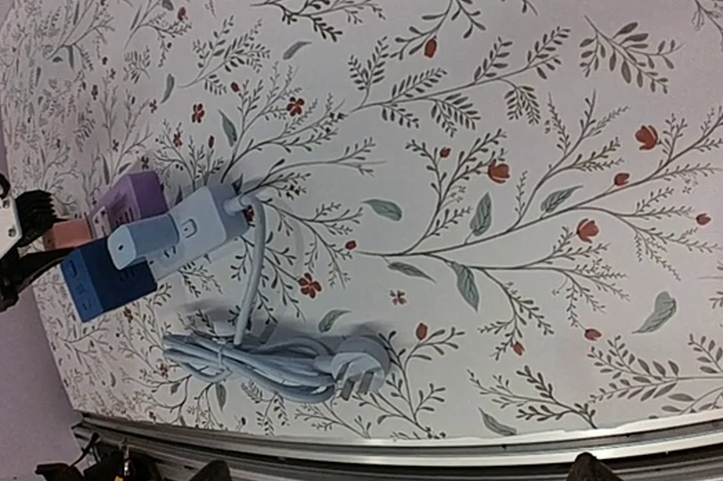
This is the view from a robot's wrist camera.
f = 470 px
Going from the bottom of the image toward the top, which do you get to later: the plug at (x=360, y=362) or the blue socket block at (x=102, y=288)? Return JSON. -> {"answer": "the blue socket block"}
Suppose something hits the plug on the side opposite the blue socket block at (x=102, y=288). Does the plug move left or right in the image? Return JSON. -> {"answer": "left"}
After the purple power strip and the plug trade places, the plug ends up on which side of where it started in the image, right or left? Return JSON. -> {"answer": "left"}
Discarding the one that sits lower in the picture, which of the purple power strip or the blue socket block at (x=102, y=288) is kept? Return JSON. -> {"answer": "the purple power strip"}
